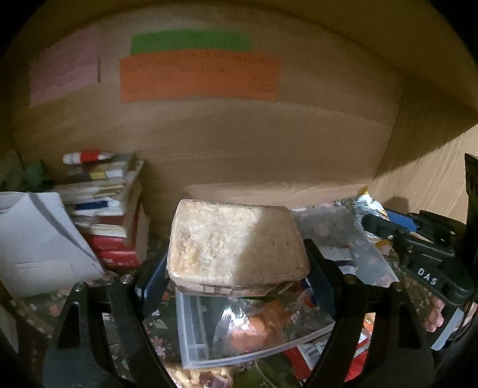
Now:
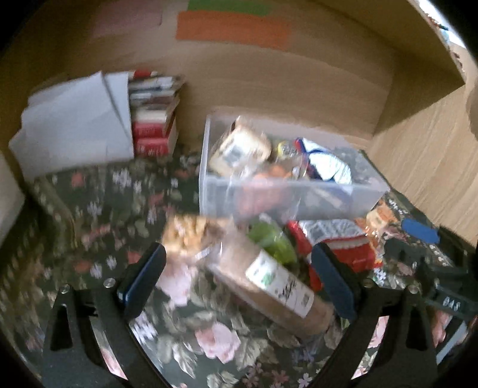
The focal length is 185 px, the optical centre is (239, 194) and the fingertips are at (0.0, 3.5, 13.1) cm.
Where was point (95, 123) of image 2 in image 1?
[46, 248]
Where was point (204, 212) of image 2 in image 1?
[194, 368]
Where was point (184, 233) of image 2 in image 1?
[181, 387]
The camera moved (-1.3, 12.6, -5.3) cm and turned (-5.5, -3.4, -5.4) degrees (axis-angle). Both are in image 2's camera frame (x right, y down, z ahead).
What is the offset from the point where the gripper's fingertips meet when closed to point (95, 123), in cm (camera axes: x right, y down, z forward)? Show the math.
In image 1: (46, 248)
Lens distortion: too large to triangulate
Estimated depth ≈ 18.4 cm
Right of the camera ≈ -20.0 cm
Down from the camera ≈ -9.8 cm
From the fingertips = (right, down, depth) − fingertips = (-20.0, -9.8, 18.4) − (0.0, 3.5, 13.1) = (-20.0, -13.3, 5.3) cm
Would closing now pinch that exact spot? no
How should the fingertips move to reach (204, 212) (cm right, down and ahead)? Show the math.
In image 1: (194, 368)
Lens distortion: too large to triangulate
Estimated depth ≈ 18.2 cm
Right of the camera = (x − centre x) × depth ÷ focal length = (204 − 239) × 18.2 ÷ 185 = -3.4 cm
Down from the camera = (y − centre y) × depth ÷ focal length = (212 − 194) × 18.2 ÷ 185 = 1.8 cm
From the fingertips = (right, down, depth) − fingertips = (-3.4, 1.8, 18.2) − (0.0, 3.5, 13.1) = (-3.4, -1.7, 5.1) cm
Would closing now pinch that exact spot? no
